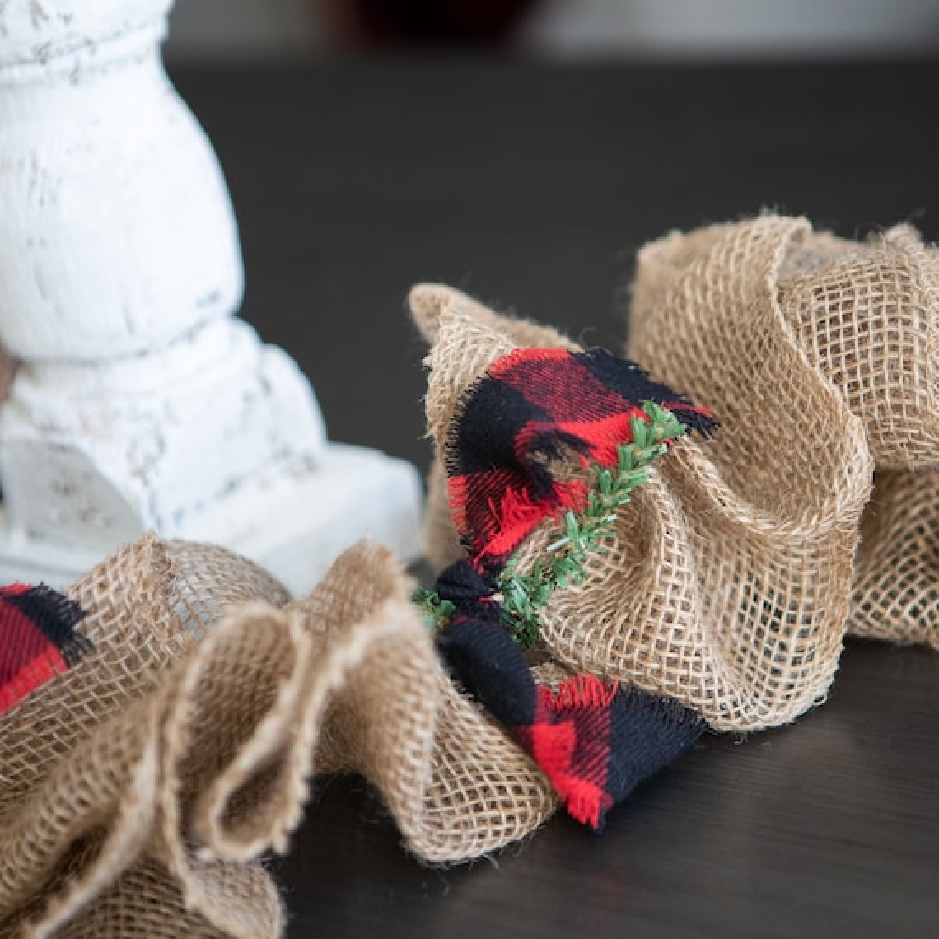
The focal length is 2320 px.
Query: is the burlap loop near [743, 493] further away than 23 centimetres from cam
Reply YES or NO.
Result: YES.
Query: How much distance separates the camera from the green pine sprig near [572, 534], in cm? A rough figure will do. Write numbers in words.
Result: Fifty-two centimetres.
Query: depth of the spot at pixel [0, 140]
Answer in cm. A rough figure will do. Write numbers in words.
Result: Fifty-eight centimetres.
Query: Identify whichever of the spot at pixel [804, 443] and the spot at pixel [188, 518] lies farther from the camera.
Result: The spot at pixel [188, 518].
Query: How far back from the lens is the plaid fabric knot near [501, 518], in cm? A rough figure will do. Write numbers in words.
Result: Fifty-two centimetres.
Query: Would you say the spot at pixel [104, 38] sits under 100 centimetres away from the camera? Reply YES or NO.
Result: YES.
